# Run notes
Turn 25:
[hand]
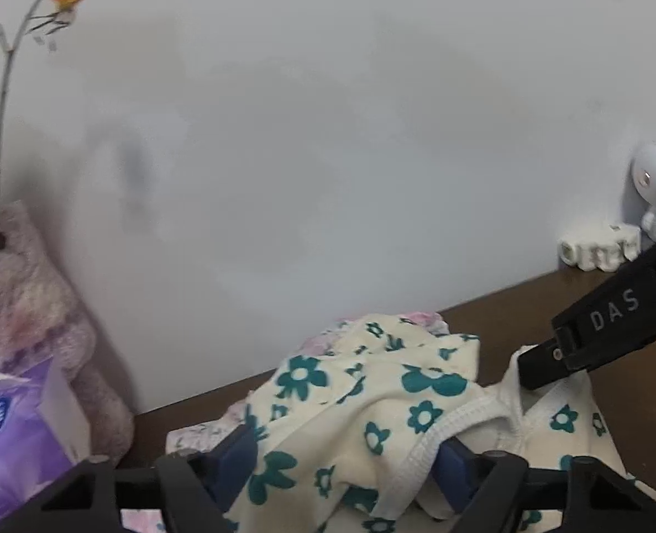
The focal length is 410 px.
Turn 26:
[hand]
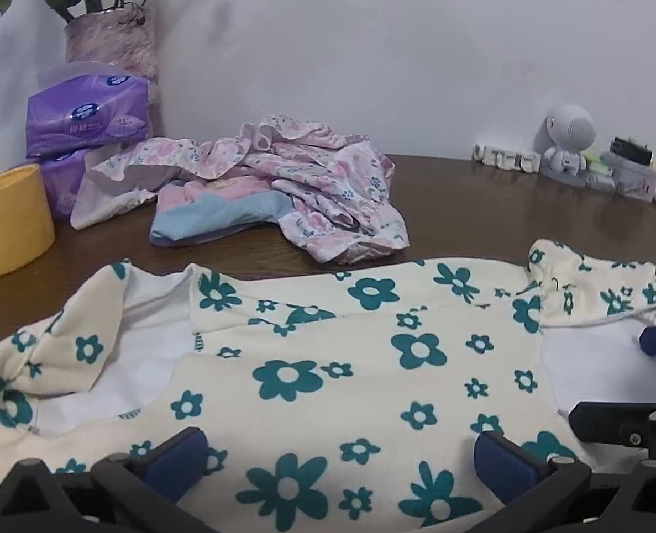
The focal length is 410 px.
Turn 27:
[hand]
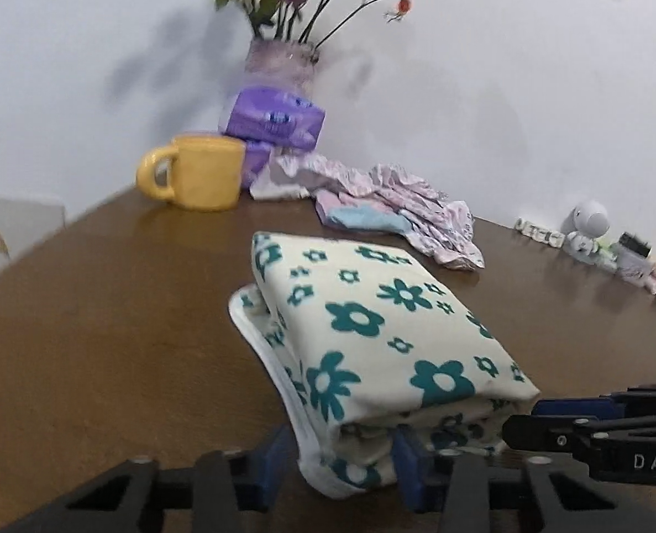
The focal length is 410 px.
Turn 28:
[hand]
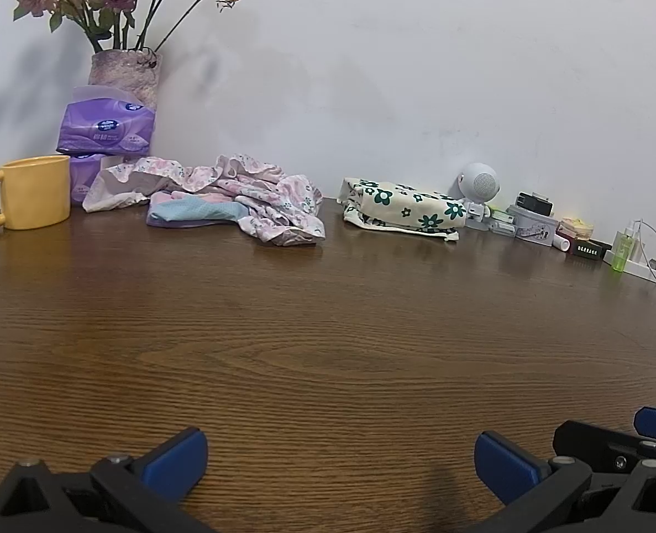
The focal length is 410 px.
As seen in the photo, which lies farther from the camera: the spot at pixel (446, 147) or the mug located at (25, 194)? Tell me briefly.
Probably the spot at pixel (446, 147).

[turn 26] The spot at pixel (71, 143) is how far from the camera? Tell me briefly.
That's 35.1 cm.

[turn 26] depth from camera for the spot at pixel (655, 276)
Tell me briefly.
I'd say 26.2 cm.

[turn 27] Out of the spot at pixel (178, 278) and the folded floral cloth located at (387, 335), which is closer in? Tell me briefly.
The folded floral cloth located at (387, 335) is the nearer one.

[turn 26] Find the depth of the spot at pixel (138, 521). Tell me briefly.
Estimated at 6.1 cm.

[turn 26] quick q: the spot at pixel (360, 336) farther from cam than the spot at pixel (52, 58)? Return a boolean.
false

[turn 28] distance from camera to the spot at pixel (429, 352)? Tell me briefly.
26.4 cm.

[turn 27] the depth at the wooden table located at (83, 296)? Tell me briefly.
Depth: 27.3 cm.

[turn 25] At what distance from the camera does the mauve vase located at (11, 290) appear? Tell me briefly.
Maybe 23.3 cm.

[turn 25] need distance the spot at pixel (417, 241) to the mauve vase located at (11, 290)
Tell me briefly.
The distance is about 34.9 cm.

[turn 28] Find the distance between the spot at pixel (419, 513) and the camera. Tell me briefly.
I'd estimate 13.6 cm.

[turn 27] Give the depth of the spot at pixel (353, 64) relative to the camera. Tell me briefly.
The spot at pixel (353, 64) sits about 72.9 cm away.

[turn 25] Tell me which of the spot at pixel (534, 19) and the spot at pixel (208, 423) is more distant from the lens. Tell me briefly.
It's the spot at pixel (534, 19).

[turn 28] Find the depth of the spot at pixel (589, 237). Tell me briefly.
It's about 85.7 cm away.

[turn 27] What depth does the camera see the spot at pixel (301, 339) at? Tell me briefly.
Depth: 18.5 cm.

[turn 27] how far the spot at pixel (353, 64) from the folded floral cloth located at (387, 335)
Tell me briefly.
69.1 cm

